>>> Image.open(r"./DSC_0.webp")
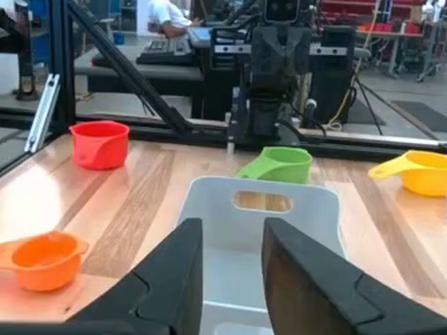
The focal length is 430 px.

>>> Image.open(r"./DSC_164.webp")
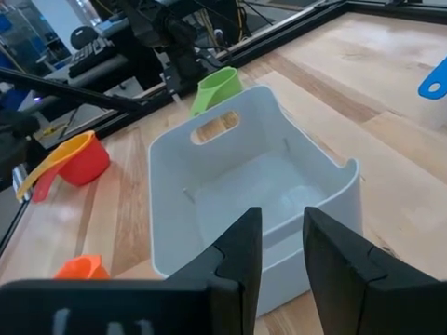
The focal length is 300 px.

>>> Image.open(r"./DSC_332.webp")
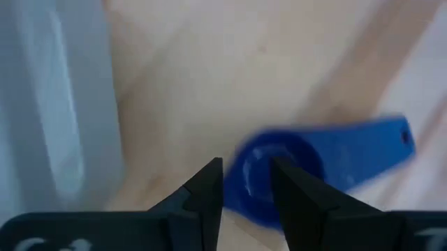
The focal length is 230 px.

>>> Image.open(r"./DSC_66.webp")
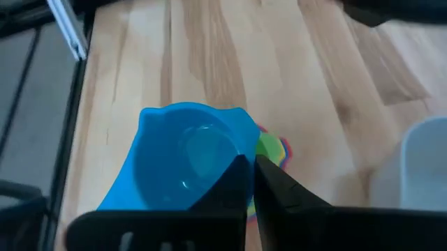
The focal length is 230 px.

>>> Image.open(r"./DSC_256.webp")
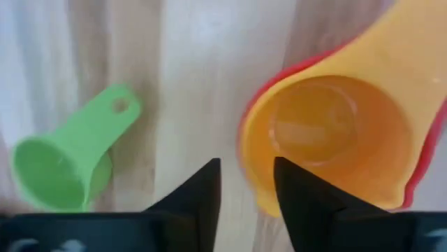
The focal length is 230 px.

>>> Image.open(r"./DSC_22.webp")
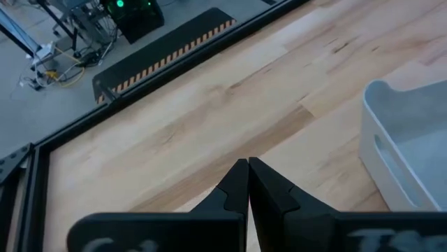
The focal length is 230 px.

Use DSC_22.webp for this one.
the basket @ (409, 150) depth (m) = 0.225
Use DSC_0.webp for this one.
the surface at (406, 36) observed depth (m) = 4.559
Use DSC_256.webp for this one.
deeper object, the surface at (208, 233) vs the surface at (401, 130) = surface at (401, 130)
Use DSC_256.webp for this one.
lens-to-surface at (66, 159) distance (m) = 0.202
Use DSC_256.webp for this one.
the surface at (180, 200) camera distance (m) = 0.065
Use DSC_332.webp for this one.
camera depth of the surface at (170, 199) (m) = 0.065
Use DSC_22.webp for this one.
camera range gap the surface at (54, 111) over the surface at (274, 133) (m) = 2.028
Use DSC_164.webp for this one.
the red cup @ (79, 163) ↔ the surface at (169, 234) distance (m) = 0.339
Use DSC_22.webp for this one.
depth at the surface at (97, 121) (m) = 0.409
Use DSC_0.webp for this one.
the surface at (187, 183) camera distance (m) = 0.614
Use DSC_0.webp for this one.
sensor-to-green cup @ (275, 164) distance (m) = 0.603
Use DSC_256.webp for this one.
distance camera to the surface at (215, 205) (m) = 0.082
